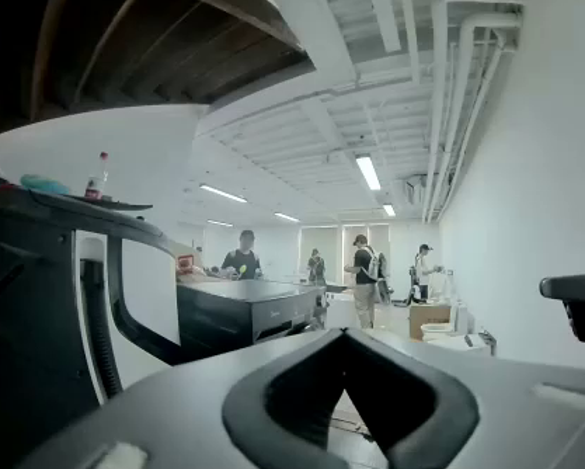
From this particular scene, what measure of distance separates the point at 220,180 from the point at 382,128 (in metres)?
3.299

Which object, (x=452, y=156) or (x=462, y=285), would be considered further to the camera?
(x=462, y=285)

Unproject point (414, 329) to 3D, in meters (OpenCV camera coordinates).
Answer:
(1.735, 1.442, 2.615)

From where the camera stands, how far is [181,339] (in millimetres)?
874

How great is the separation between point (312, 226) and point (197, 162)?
2.807 metres

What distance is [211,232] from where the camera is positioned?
5.143m

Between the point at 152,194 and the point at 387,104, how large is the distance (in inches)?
95.68

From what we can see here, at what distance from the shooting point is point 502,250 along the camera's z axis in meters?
1.236

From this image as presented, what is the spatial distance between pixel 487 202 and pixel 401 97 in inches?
56.11

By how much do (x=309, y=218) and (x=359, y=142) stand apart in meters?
2.455

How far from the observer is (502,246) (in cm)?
123.4

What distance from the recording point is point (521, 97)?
0.693 meters

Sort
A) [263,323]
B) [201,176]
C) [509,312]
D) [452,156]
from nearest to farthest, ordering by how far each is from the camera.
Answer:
[263,323] → [509,312] → [452,156] → [201,176]

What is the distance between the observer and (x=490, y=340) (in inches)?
52.14

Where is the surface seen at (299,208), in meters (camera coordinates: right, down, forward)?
(0.150, -0.599, 4.871)

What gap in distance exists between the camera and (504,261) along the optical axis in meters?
1.201

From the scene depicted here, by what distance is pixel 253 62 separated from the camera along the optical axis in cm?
135.1

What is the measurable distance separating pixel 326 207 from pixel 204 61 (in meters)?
3.869

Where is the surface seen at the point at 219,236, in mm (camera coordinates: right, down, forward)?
(-1720, 53, 5033)

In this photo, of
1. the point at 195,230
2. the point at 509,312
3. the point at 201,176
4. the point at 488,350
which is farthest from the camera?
the point at 195,230

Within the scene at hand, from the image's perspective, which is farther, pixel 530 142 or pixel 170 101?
pixel 170 101

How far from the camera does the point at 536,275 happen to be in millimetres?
741

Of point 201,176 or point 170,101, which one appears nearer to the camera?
point 170,101
